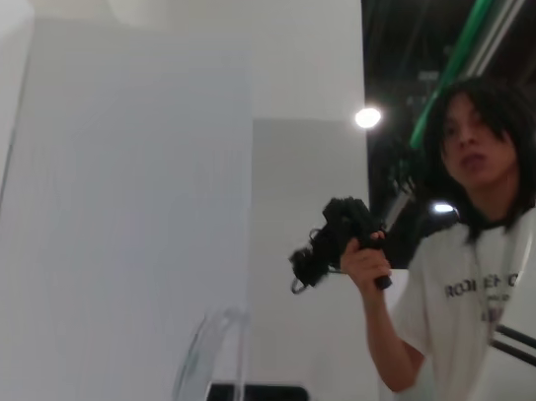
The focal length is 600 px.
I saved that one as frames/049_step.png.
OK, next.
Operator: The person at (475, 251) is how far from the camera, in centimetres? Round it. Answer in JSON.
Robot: {"value_cm": 114}
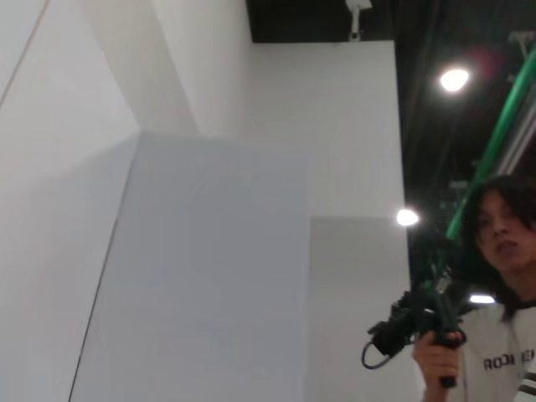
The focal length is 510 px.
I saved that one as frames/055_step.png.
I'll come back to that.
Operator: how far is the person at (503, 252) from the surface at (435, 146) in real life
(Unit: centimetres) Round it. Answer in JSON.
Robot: {"value_cm": 370}
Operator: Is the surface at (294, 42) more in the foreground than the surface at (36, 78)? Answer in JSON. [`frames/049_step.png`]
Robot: {"value": false}
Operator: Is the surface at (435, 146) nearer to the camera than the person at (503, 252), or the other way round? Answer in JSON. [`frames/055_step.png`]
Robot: {"value": "person at (503, 252)"}
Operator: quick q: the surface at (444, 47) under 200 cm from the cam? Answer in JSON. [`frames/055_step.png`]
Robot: {"value": false}
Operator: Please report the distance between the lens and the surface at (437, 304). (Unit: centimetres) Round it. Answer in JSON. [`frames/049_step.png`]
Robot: {"value_cm": 117}
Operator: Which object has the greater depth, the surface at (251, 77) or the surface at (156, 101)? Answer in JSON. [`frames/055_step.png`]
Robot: {"value": "surface at (251, 77)"}
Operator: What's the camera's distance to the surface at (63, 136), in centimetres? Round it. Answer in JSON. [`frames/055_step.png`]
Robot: {"value_cm": 82}
